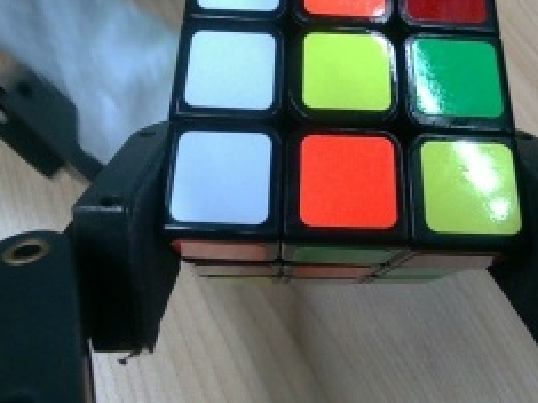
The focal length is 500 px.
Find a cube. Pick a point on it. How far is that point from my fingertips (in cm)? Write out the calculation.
Where the fingertips would meet: at (317, 163), depth ≈ 11.2 cm
Cube: at (344, 136), depth ≈ 7.0 cm
Forward = object depth - fingertip depth = 7.0 - 11.2 = -4.2 cm
Right of the fingertips ≈ 0.0 cm
Down from the fingertips ≈ -0.6 cm
Total distance = sqrt(forward^2 + right^2 + down^2) = sqrt((-4.2)^2 + 0.0^2 + (-0.6)^2) = 4.2 cm
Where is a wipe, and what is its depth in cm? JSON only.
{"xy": [69, 44], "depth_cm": 11.0}
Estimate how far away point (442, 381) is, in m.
0.173
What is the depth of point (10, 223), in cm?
18.4
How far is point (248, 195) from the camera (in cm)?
6.7
